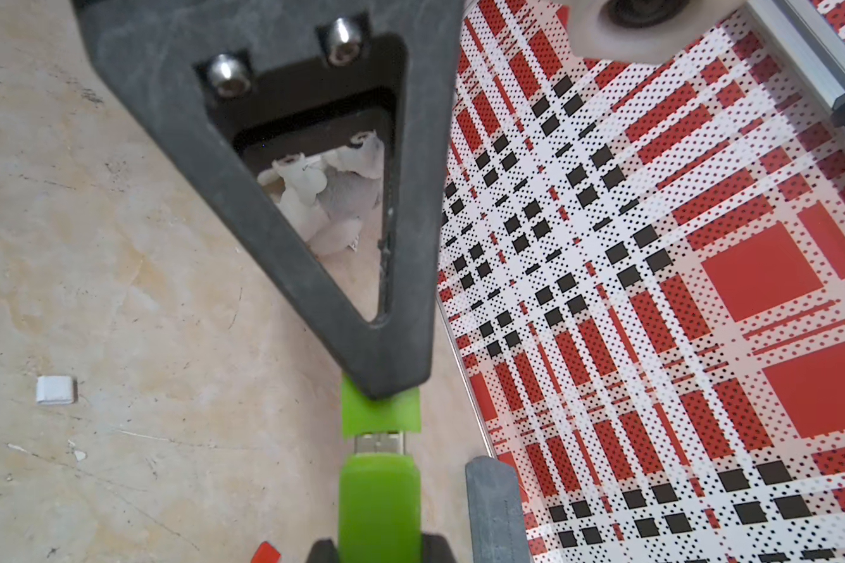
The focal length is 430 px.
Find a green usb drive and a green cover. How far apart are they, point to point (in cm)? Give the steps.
Green usb drive: pixel (380, 504), depth: about 9.1 cm
Green cover: pixel (382, 412), depth: about 9.2 cm
Difference in the image plane: about 1.8 cm
Depth difference = 9.2 - 9.1 = 0.1 cm
Distance = sqrt(difference in the image plane^2 + depth difference^2) = sqrt(1.8^2 + 0.1^2) = 1.8 cm
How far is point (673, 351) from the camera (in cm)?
47.6
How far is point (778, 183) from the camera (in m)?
0.41
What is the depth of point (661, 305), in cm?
48.4
